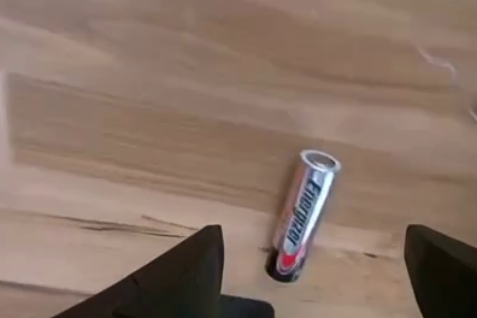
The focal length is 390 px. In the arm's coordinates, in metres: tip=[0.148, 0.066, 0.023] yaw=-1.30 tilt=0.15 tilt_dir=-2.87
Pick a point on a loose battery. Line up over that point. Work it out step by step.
Loose battery: pixel (300, 233)
Where the gripper would land: (315, 187)
Gap right in the image ≈ -0.005 m
Gap up in the image ≈ -0.021 m
Image right, in the arm's axes = (cos(yaw), sin(yaw)) = (cos(-1.30), sin(-1.30)) = (0.267, -0.964)
Image up, in the arm's axes = (-sin(yaw), cos(yaw)) = (0.964, 0.267)
Move = gap right * image right + gap up * image up = -0.005 * (0.267, -0.964) + (-0.021) * (0.964, 0.267) = (-0.022, -0.001) m
Goal = tip + move = (0.148, 0.066) + (-0.022, -0.001) = (0.126, 0.065) m
Distance to move = sqrt((-0.022)^2 + (-0.001)^2) = 0.022 m
Lined up before moving (within 0.02 m)? 0.022 >= 0.02, so no
